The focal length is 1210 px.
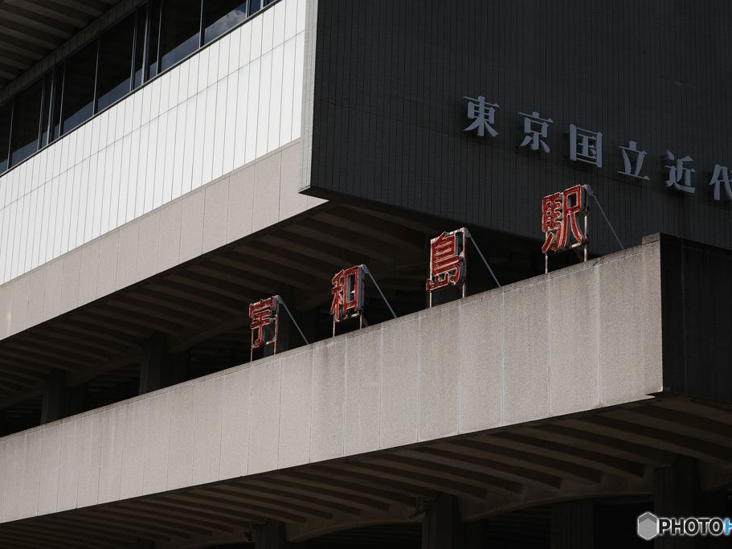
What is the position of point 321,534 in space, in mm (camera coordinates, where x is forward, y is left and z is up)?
(22282, 812, -4770)

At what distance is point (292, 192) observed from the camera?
20.2 m

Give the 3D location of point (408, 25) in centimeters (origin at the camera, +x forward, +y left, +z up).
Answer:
(2011, -71, 413)

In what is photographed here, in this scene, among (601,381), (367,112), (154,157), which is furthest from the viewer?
(154,157)

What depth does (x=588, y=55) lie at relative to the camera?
21.8 m

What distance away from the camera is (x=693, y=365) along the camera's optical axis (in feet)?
42.6

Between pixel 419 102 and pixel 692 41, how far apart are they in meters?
6.58

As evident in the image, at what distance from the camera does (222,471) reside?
2011 centimetres

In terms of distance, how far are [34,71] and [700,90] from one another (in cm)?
1569

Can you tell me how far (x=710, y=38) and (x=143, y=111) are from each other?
37.3ft

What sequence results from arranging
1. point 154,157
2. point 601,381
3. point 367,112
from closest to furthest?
point 601,381 → point 367,112 → point 154,157

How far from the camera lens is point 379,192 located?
1925 cm

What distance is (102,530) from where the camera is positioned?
26709 millimetres

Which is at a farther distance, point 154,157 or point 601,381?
point 154,157

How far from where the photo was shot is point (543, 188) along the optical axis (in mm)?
20731

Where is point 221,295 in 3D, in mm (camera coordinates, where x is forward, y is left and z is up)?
(24644, 2940, -425)

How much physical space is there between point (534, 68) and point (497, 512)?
773 centimetres

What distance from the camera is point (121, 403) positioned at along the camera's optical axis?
23098 mm

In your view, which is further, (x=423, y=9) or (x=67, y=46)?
(x=67, y=46)

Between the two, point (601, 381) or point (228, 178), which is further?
point (228, 178)

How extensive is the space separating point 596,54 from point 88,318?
12.2m

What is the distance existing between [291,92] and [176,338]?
8127 millimetres

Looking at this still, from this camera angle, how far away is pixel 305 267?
22.5 meters
